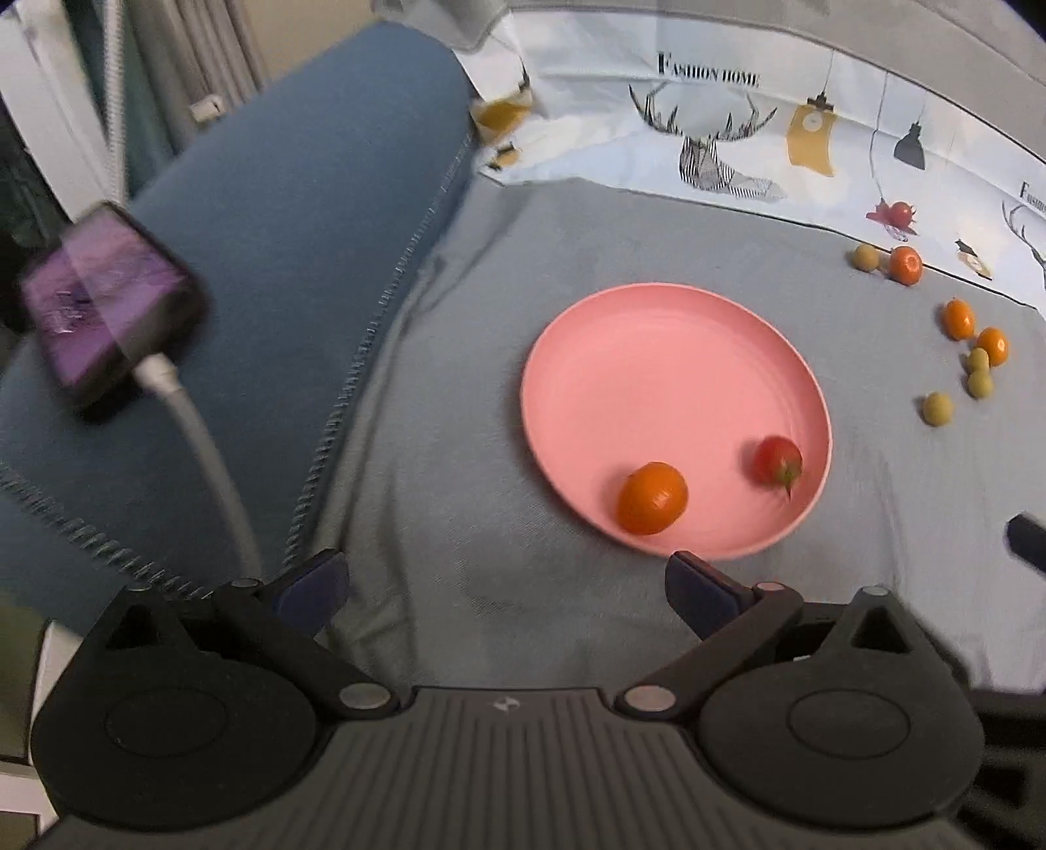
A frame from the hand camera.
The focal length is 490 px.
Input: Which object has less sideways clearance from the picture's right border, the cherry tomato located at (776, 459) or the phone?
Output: the cherry tomato
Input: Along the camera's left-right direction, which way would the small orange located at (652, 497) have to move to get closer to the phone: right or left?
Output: left
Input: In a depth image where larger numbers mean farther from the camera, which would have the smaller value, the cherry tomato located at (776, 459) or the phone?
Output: the phone
